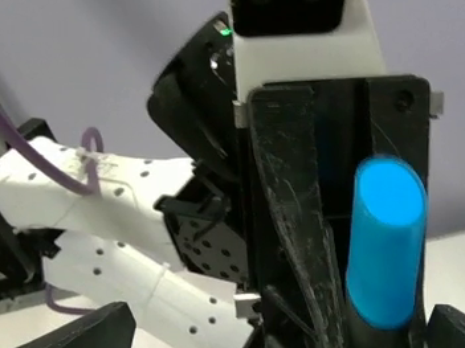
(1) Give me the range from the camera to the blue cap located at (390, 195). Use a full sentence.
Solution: Relative to the camera, the blue cap located at (390, 195) sits at a depth of 12 centimetres.
